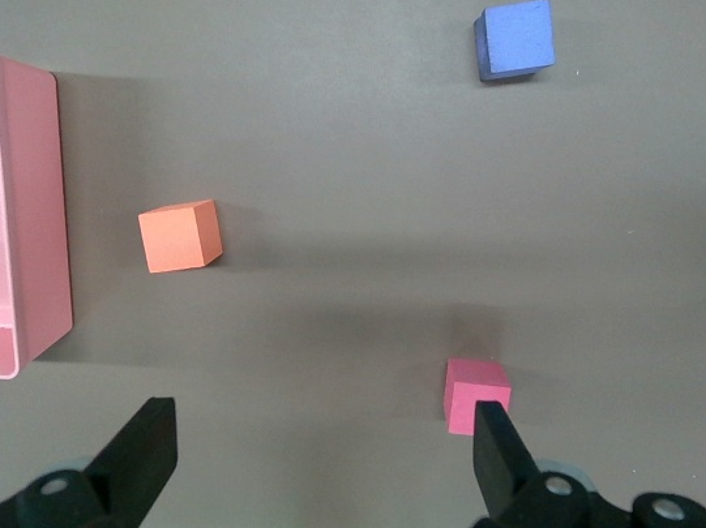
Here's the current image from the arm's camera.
Operator: Which side of the image has the pink bin @ (25,231) in it, right or left?
Options: right | left
Robot: left
Operator: Is the pink bin @ (25,231) most distant from the left or right edge of the photo?
Options: right | left
Robot: right
